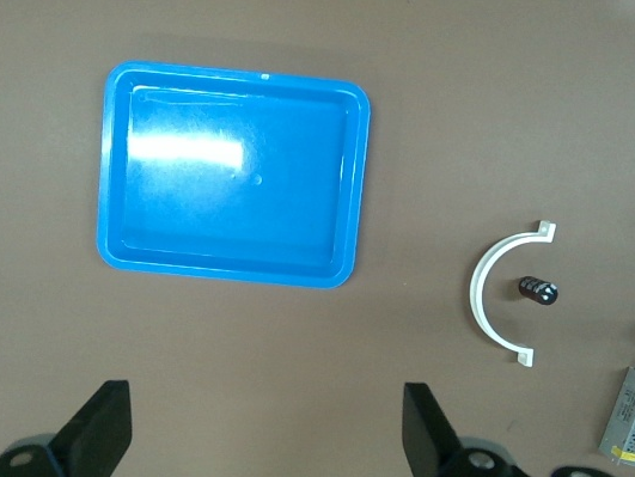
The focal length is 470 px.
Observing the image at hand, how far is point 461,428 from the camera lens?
0.670 meters

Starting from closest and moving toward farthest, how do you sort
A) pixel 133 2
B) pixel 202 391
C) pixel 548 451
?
pixel 133 2 → pixel 202 391 → pixel 548 451

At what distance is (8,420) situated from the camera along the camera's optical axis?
0.625 metres

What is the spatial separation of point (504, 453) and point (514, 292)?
23.7 cm

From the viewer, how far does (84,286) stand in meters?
0.611

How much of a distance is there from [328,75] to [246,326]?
0.352 meters

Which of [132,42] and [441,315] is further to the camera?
[441,315]

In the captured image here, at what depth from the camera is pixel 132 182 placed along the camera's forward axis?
0.599 metres

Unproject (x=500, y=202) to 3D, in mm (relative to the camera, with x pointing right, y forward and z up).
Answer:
(247, 636, 49)

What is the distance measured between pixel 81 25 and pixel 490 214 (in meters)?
0.591

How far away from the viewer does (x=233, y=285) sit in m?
0.624

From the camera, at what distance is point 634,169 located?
2.111 feet

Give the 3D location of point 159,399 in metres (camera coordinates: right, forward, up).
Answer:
(-0.220, 0.636, -0.225)

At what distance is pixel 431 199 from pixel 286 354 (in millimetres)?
289

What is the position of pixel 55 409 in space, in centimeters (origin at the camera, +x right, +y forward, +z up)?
(-36.5, 62.7, -23.9)

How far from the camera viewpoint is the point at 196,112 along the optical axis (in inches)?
23.39

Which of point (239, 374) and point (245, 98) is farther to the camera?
point (239, 374)

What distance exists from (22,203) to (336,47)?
0.463m

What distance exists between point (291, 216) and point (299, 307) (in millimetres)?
125

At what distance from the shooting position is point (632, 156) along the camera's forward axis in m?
0.641

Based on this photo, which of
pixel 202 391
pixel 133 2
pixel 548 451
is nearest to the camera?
pixel 133 2

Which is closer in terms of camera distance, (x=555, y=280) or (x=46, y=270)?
(x=46, y=270)

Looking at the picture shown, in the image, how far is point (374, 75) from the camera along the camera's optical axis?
1.987 feet
